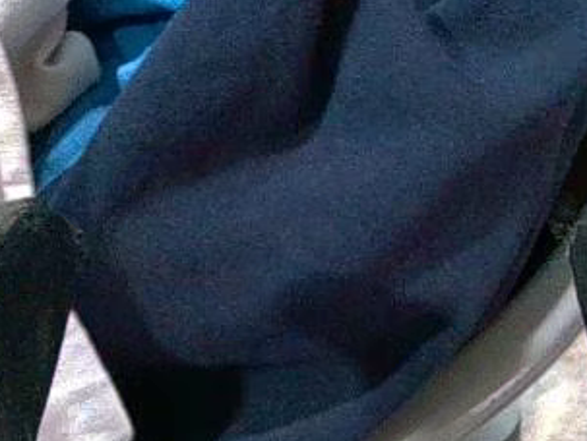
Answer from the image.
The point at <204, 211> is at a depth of 14.3 centimetres.
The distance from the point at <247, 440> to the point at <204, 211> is 4.4 centimetres.
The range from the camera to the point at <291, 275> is 14.1 centimetres.
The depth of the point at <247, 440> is 14.8 centimetres.
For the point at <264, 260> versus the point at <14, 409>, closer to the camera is the point at <14, 409>.
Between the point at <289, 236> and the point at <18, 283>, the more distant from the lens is the point at <289, 236>.
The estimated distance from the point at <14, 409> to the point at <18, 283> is 1.4 centimetres.
